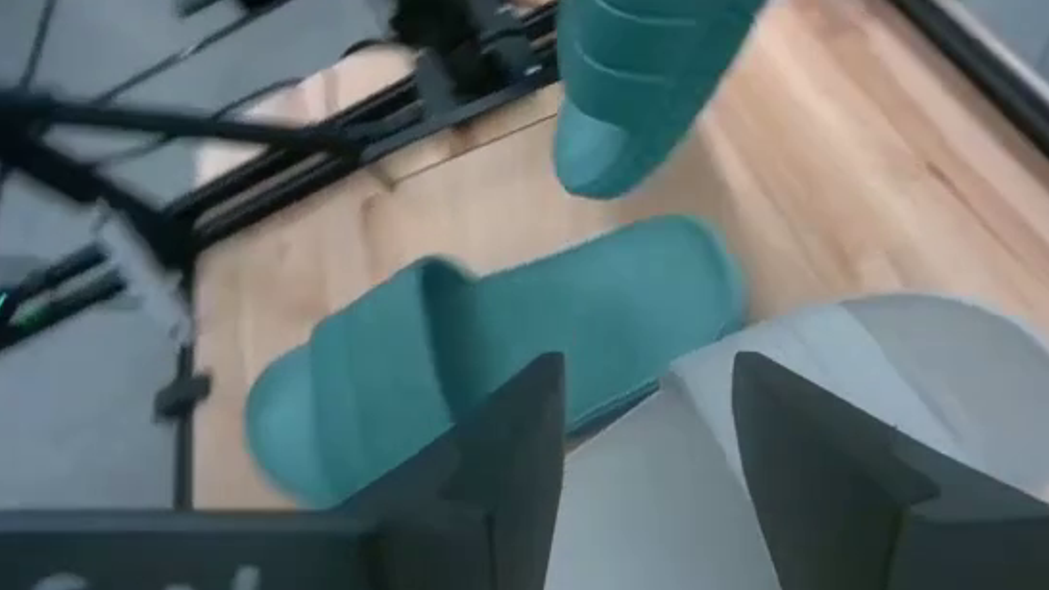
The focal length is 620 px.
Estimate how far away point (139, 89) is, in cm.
258.7
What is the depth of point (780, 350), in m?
0.23
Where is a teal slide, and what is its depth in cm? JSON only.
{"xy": [627, 300], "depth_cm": 29.4}
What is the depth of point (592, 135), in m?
0.27
